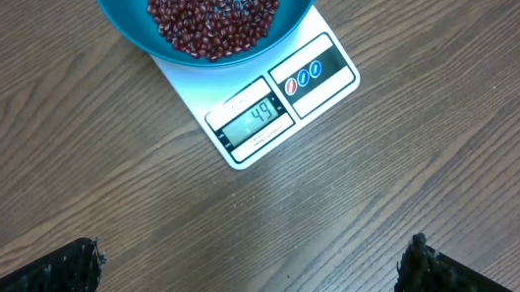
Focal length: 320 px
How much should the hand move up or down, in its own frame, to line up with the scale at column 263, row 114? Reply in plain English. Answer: Go 3.6 cm down.
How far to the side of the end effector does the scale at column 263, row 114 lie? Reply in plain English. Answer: 0.9 cm to the right, more or less.
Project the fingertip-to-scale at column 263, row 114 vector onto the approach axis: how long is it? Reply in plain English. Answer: Estimated 21.3 cm.
